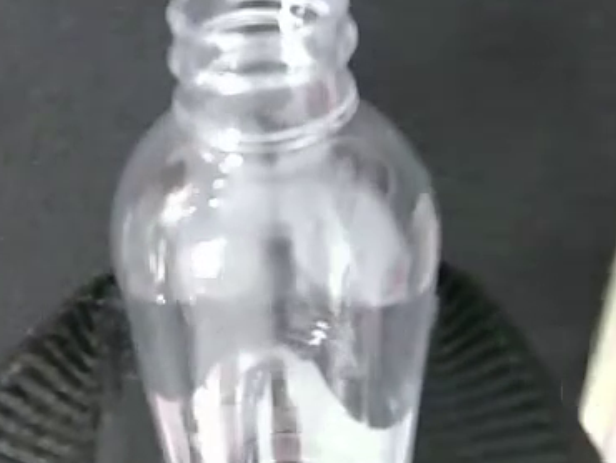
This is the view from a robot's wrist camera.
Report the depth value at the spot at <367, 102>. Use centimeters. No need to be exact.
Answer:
14 centimeters.
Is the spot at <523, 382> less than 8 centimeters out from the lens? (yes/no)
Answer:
no
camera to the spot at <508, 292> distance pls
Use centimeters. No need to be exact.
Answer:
The spot at <508, 292> sits about 16 centimeters away.
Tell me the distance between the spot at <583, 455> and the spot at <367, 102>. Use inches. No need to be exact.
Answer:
Straight line: 3 inches.
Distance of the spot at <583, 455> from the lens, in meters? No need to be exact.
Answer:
Close to 0.09 meters.
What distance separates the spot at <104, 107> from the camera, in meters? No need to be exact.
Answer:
Looks like 0.15 meters.
